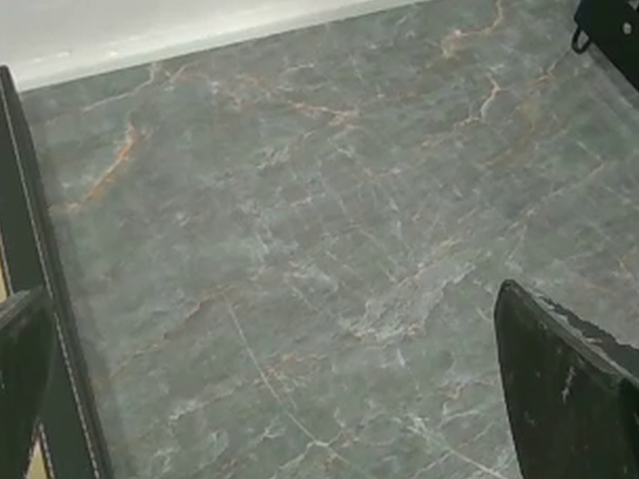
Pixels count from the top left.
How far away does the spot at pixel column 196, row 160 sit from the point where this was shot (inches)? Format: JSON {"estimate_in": 22.8}
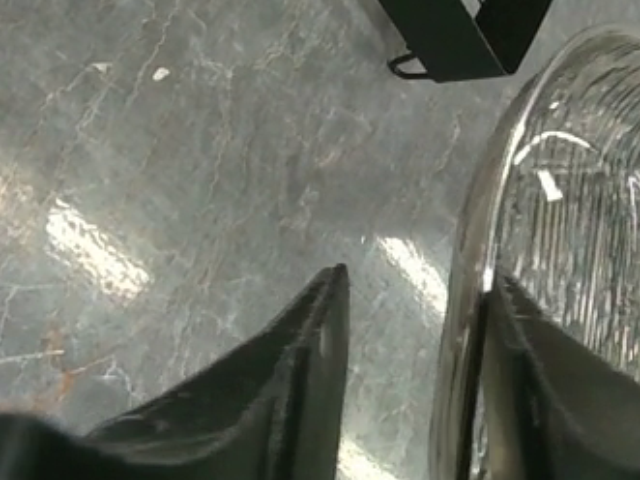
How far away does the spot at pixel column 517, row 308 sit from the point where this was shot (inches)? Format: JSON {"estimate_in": 4.4}
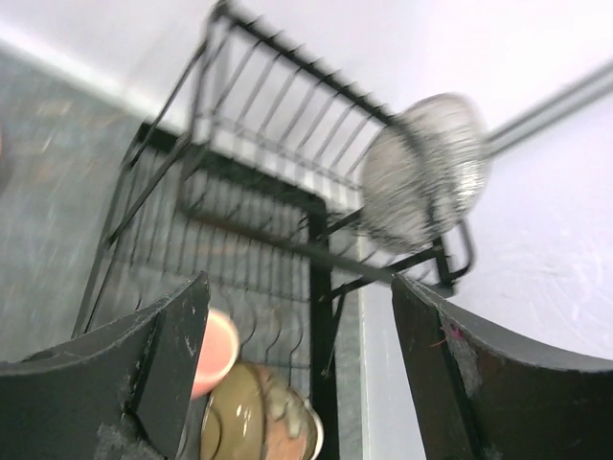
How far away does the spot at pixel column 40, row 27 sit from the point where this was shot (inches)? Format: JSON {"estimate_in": 17.4}
